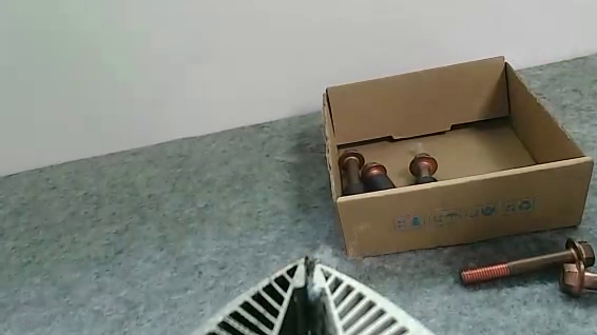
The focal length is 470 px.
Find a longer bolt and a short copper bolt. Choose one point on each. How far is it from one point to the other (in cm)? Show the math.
Longer bolt: at (577, 251), depth ~ 27.1 cm
Short copper bolt: at (423, 168), depth ~ 35.2 cm
Offset in the image plane ~ 9.0 cm
Depth offset = 35.2 - 27.1 = 8.1 cm
Distance = sqrt(offset in the image plane**2 + depth offset**2) = sqrt(9.0**2 + 8.1**2) = 12.1 cm
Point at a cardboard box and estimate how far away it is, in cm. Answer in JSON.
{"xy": [514, 177], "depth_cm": 27.8}
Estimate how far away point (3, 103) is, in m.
0.43
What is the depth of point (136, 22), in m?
0.41
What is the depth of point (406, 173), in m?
0.37
